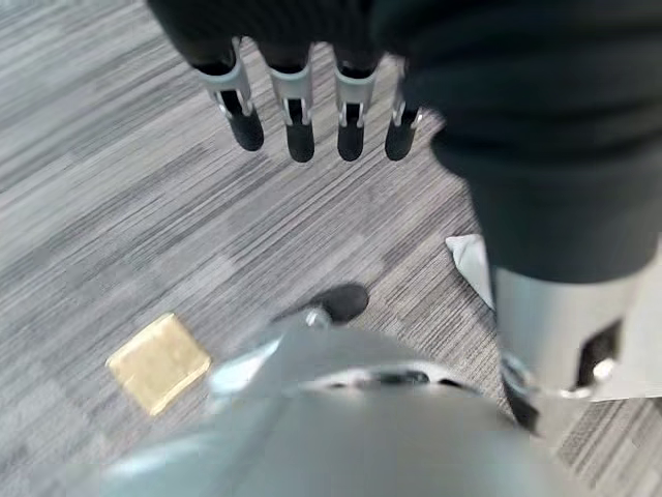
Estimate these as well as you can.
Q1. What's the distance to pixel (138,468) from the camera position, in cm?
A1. About 9.9 cm

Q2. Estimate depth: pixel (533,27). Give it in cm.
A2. About 4.7 cm

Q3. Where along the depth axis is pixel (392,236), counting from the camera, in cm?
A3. About 64.5 cm

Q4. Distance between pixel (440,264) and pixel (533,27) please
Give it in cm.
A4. About 62.3 cm

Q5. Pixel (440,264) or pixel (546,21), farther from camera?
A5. Pixel (440,264)

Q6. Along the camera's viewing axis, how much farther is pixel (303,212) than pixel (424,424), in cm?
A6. About 54.4 cm

